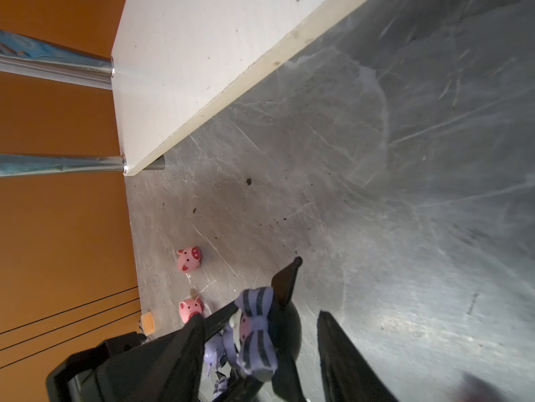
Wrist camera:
How far is the small pink plastic pig figurine seen at (x=193, y=305) from the end of the gripper fingers? Use a full sentence.
The small pink plastic pig figurine seen at (x=193, y=305) is located 0.296 m from the end effector's fingertips.
